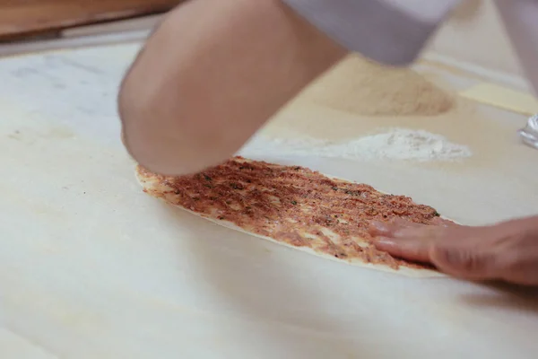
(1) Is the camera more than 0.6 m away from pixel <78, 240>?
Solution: Yes
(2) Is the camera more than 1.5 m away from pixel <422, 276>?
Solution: No
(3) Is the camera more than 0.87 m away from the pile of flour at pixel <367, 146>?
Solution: Yes
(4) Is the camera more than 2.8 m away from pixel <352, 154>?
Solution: No
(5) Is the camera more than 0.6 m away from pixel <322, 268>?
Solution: Yes
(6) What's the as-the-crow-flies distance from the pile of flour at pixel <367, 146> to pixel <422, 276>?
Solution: 312 mm
